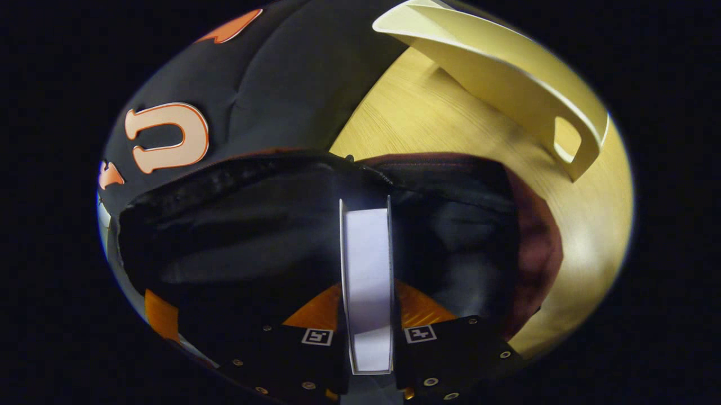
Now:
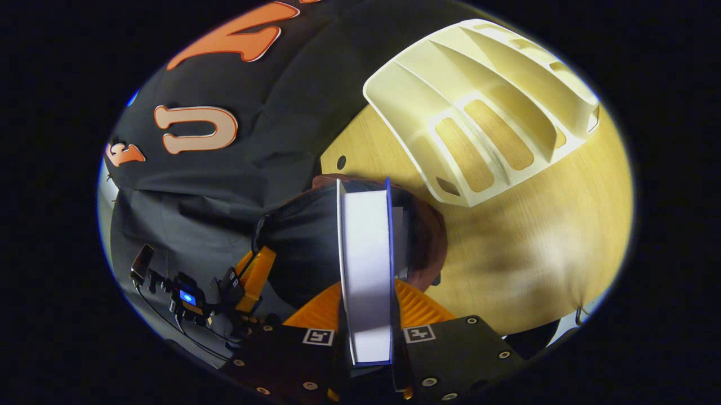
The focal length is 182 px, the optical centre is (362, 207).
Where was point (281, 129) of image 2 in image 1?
[264, 126]
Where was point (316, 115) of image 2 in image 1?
[306, 102]
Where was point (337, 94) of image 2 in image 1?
[330, 73]
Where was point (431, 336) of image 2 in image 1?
on the gripper
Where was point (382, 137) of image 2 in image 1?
[399, 116]
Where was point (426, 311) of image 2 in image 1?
on the gripper
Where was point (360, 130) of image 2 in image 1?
[368, 118]
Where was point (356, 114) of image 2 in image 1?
[357, 104]
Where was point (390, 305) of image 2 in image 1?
on the gripper
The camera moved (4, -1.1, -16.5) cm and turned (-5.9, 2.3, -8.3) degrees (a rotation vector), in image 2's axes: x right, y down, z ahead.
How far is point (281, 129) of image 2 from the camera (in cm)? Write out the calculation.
In image 1: (264, 126)
Lens distortion: too large to triangulate
Estimated depth ~ 48.0 cm
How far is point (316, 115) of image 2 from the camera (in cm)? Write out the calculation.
In image 1: (306, 102)
Lens distortion: too large to triangulate
Estimated depth ~ 47.1 cm
